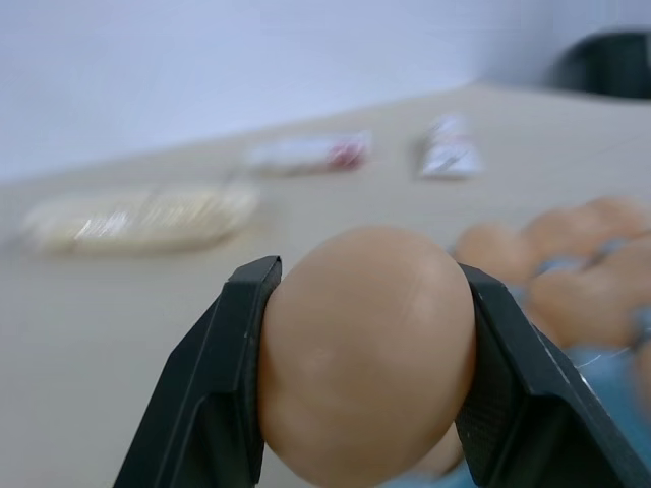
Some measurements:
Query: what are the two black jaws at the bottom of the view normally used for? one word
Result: gripping
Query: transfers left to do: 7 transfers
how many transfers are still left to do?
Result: there are 7 transfers left to do.
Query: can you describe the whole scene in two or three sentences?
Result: a black gripper holds a brown egg close to the camera, and more brown eggs sit in something blue on the right. farther back on a pale surface are a long cream-coloured item in shiny wrapping and two small whitish packets, one with a red patch. the background is blurry, with a pale wall and a dark object in the top right corner.
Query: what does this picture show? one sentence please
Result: a brown egg is held between two black gripper fingers above a pale surface, with more eggs behind it.
Query: Quick one: depth of the egg @ column 366, row 398? Roughly is fine.
Result: Approximately 6 cm
Query: How far from the camera would you say pixel column 509, row 93 is? Roughly is fine.
Result: Approximately 84 cm
